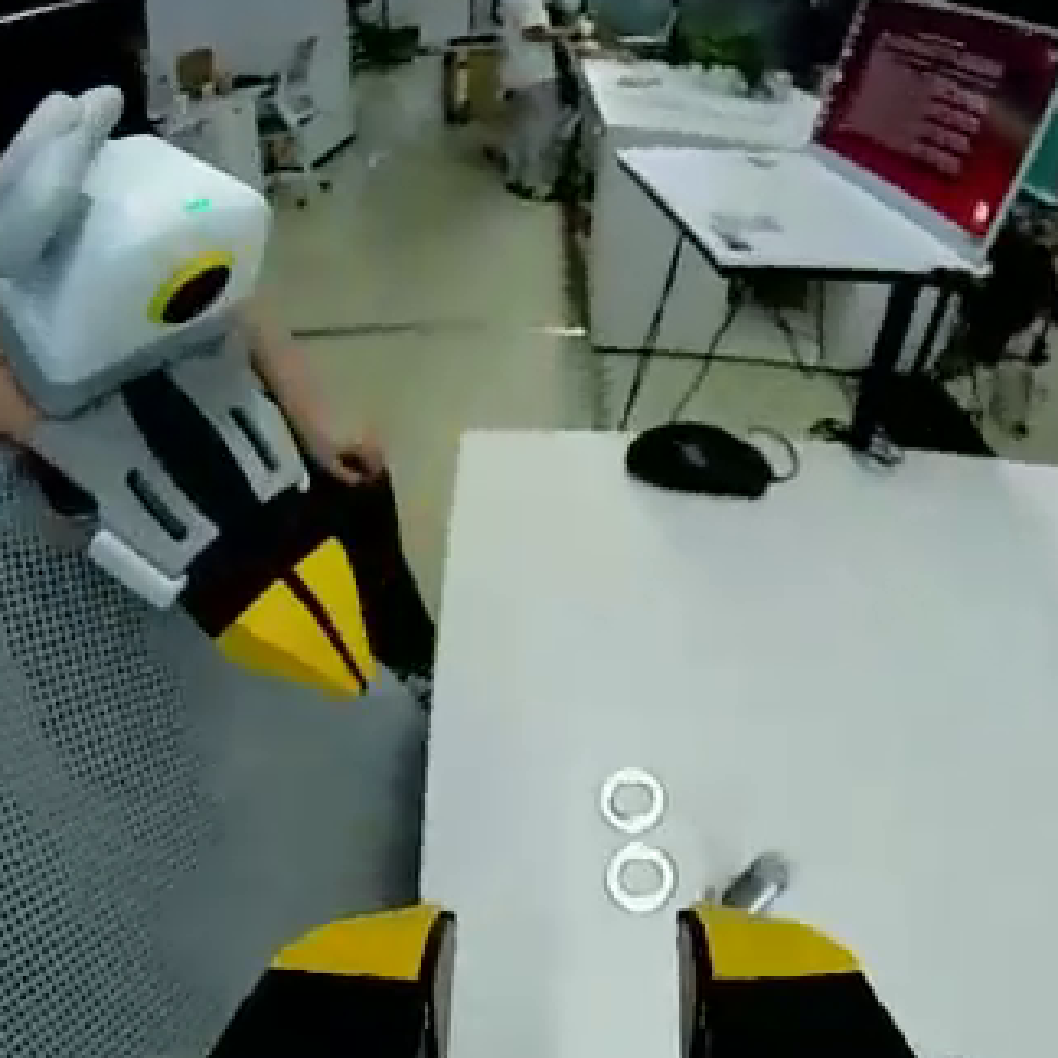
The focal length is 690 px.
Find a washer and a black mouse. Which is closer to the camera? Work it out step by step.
Washer: pixel (635, 902), depth ~ 32.1 cm
Black mouse: pixel (687, 455), depth ~ 51.5 cm
Depths: 32.1 < 51.5
Answer: washer
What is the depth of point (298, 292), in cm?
294.0
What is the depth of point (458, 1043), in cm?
27.4
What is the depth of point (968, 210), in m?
0.442
